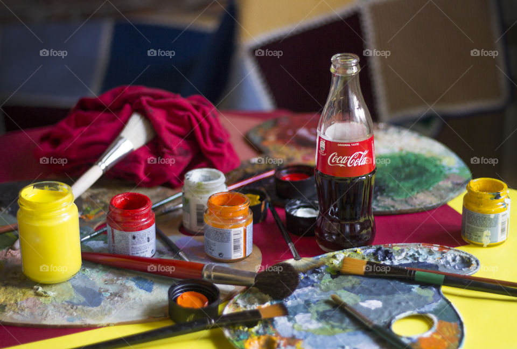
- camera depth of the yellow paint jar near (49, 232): 81.4cm
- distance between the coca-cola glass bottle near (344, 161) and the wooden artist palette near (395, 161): 21.9cm
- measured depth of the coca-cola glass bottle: 85.7cm
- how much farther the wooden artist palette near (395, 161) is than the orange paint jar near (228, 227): 20.8cm
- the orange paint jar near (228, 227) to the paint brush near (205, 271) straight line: 5.3cm
